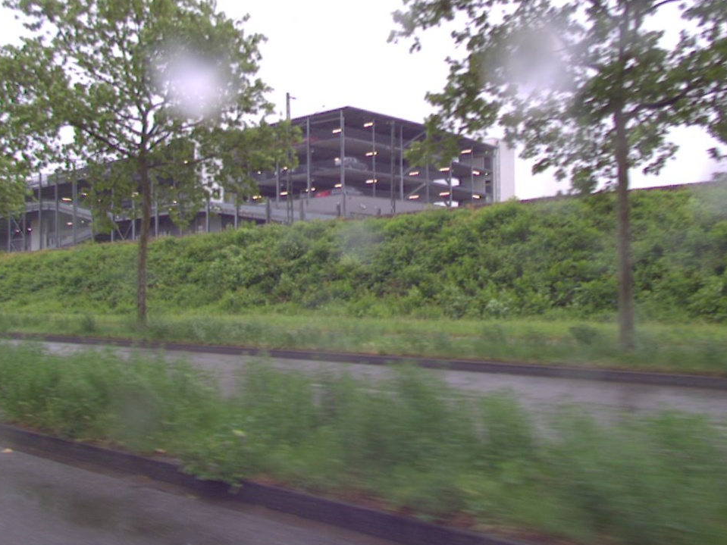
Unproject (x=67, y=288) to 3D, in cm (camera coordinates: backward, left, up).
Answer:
(-5463, 2171, -111)

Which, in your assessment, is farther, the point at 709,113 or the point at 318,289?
the point at 318,289

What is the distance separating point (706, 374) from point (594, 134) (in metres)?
6.47

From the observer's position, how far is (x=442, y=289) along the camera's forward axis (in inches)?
1281

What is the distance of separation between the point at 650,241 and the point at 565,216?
18.7 ft

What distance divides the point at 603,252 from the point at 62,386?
85.3ft

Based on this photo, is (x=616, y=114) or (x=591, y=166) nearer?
(x=616, y=114)

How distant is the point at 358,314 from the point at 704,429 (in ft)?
68.8

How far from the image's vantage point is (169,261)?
50256mm

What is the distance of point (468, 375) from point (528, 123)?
261 inches

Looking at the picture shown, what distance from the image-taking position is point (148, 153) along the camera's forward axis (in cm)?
2396

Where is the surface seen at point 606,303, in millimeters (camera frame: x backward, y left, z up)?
(-26624, -8430, -1048)

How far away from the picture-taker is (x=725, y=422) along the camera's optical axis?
36.7ft

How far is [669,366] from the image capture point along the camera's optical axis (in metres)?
11.7

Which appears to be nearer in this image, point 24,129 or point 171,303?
point 24,129

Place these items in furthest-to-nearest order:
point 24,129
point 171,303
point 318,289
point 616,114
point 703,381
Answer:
1. point 171,303
2. point 318,289
3. point 24,129
4. point 616,114
5. point 703,381

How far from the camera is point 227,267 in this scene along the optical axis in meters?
44.9

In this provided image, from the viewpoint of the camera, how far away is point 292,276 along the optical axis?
4027 cm

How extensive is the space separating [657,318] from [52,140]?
19905mm

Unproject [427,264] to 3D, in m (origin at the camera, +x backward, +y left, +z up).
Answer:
(-35.30, -2.93, 0.39)

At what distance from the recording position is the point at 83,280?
54.7 m

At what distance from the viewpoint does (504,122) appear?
687 inches

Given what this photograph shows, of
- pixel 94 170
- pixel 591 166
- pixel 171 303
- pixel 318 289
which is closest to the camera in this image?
pixel 591 166
